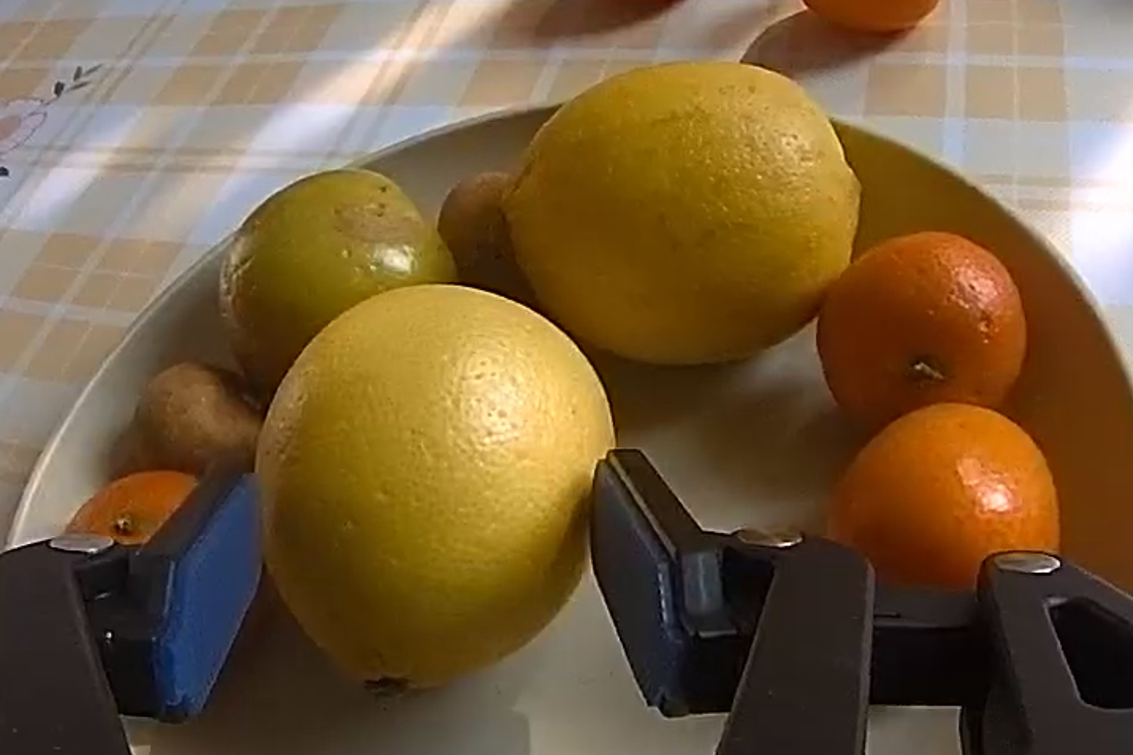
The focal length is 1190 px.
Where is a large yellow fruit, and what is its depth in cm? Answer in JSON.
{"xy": [441, 430], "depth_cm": 12.9}
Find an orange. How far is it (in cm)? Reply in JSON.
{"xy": [924, 322], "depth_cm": 17.6}
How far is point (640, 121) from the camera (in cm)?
20.2
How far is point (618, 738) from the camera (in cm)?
17.1
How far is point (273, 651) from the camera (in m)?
0.198
